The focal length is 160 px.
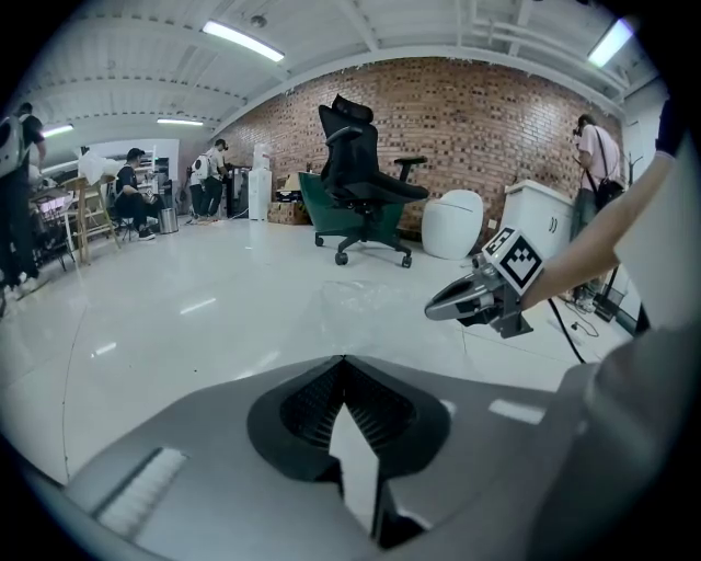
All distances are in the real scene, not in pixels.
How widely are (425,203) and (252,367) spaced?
2.02 meters

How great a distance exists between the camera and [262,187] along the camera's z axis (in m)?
2.28

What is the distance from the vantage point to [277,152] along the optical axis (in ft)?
7.57

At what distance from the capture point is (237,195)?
2623mm

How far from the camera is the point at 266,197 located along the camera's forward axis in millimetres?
2399

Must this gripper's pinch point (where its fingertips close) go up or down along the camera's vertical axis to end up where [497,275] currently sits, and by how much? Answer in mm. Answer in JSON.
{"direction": "up", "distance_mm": 58}

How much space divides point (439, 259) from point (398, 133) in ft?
5.14

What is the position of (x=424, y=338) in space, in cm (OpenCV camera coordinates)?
(19.8, 15.0, 38.2)

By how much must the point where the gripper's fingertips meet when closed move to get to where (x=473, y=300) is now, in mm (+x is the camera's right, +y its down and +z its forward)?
(178, -21, 95)

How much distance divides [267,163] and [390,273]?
9.171 ft

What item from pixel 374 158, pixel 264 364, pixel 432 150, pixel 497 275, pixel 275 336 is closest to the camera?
pixel 497 275

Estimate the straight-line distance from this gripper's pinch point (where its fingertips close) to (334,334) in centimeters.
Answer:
27.9

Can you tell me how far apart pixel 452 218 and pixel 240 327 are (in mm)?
1348

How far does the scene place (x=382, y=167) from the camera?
172.2cm

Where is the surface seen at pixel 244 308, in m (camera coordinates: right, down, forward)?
(-0.284, 0.083, 0.420)

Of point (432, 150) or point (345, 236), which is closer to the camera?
point (345, 236)

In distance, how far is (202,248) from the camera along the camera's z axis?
0.92 meters

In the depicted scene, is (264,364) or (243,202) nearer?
(264,364)

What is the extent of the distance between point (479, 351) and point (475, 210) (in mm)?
1222

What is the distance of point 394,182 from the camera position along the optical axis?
0.68 metres

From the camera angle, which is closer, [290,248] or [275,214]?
[290,248]

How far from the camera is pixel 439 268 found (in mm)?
937

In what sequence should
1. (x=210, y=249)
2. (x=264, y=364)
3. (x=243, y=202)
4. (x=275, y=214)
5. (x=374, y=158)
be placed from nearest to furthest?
(x=264, y=364) < (x=210, y=249) < (x=374, y=158) < (x=275, y=214) < (x=243, y=202)

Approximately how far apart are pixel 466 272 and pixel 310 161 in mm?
2425

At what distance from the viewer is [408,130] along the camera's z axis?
4.703ft

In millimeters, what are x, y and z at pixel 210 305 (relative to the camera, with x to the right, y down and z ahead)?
(-396, 77, 404)

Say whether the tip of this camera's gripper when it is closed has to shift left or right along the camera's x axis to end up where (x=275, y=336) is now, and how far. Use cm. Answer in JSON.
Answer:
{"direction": "left", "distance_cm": 16.6}
